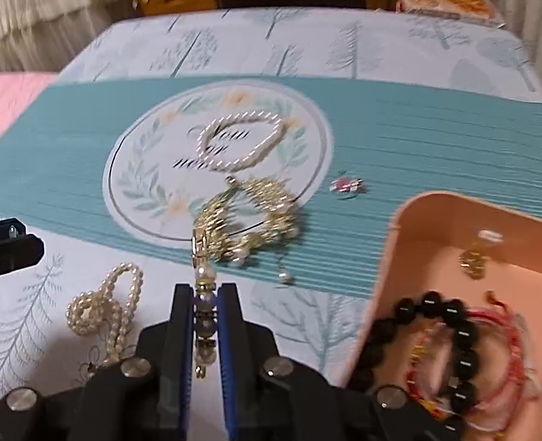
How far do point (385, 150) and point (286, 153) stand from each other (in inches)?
3.22

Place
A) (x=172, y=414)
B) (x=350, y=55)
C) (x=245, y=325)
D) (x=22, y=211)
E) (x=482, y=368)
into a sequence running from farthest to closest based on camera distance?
(x=350, y=55) > (x=22, y=211) > (x=482, y=368) > (x=245, y=325) > (x=172, y=414)

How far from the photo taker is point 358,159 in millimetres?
286

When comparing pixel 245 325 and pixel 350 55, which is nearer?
pixel 245 325

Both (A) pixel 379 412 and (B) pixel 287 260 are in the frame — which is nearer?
(A) pixel 379 412

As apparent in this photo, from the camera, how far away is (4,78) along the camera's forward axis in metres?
0.81

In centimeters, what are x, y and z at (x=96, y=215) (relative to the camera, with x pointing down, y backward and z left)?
(-0.3, -28.3, 14.4)

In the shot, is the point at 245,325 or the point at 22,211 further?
the point at 22,211

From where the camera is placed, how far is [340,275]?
22.9 cm

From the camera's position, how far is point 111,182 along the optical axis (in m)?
0.30

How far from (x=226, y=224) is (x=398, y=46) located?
0.30 meters

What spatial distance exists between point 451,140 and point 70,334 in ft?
1.10

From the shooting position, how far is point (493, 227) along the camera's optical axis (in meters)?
0.20

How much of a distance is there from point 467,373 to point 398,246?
0.09 metres

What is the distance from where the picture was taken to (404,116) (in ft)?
1.01

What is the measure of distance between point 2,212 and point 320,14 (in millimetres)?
468

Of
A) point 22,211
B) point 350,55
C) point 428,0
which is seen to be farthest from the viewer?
point 428,0

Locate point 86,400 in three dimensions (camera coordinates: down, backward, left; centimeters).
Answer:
(3.9, -6.4, 3.7)

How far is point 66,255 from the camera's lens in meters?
0.26

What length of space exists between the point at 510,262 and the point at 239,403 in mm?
217

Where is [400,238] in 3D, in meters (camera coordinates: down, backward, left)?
(0.011, -0.211, -0.078)

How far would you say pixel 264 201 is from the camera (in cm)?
26.0

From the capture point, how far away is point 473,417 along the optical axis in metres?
0.16
